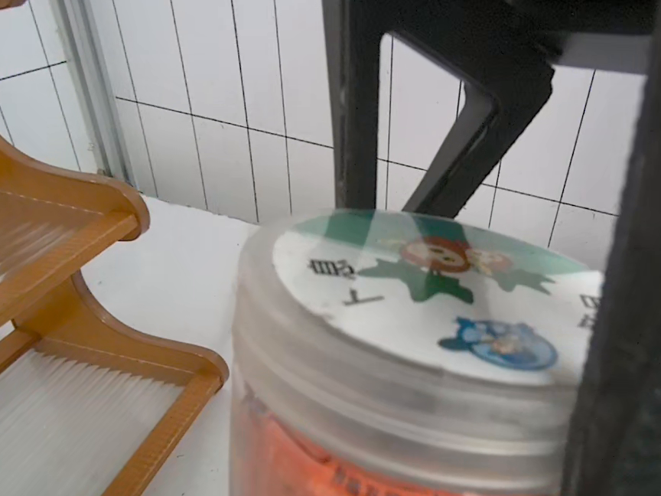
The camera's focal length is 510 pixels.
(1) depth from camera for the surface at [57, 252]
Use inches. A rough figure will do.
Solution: Its depth is about 14 in.
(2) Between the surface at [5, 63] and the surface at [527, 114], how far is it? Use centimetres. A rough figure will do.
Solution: It's about 75 cm.
